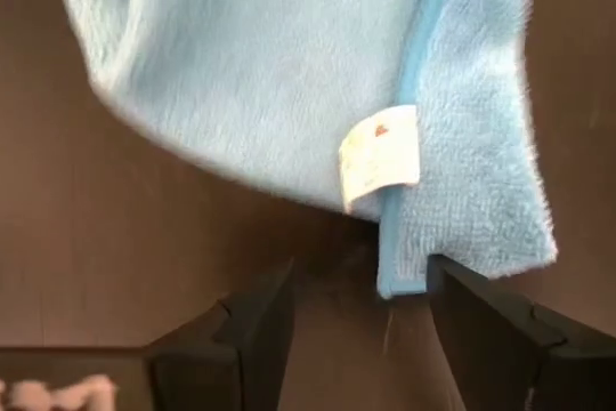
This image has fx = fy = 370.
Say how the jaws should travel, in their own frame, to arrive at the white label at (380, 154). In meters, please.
right by 0.004 metres, then up by 0.034 metres, then forward by 0.004 metres
